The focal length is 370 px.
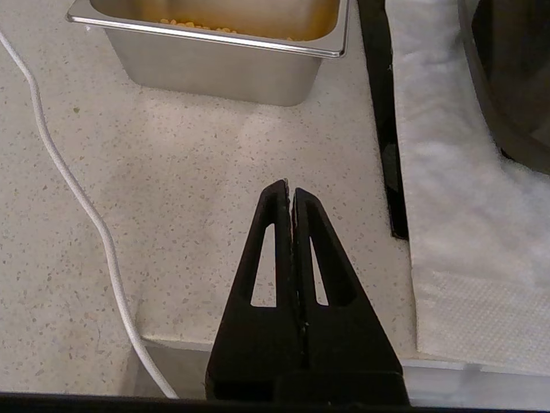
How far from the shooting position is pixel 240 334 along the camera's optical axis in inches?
3.10

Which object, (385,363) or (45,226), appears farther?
(45,226)

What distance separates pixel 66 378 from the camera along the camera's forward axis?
0.798ft

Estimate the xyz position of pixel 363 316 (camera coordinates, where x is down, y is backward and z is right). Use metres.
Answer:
(0.025, -0.084, 0.020)

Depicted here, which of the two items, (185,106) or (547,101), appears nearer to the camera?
(547,101)

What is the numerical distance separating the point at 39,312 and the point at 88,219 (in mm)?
83

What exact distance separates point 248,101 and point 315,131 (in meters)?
0.079

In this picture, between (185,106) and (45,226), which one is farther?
(185,106)

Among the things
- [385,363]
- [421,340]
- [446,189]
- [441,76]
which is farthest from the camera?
[441,76]

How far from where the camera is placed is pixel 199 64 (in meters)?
0.354

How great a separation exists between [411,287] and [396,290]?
14 mm

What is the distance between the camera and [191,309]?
0.919ft

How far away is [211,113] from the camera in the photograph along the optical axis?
1.298 feet

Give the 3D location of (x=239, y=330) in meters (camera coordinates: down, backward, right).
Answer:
(0.027, -0.080, -0.008)

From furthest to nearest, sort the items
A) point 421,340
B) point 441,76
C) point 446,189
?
point 441,76 > point 446,189 > point 421,340

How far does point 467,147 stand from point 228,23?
1.003 feet

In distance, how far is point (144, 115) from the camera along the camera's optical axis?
38.2 cm

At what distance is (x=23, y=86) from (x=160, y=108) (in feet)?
0.496

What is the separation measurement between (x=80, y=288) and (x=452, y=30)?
0.535 m

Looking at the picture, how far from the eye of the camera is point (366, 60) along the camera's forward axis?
479 mm

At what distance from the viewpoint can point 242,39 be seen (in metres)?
0.318

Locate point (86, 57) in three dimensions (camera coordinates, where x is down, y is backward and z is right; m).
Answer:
(-0.173, -0.419, -0.219)

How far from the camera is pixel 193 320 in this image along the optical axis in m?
0.276
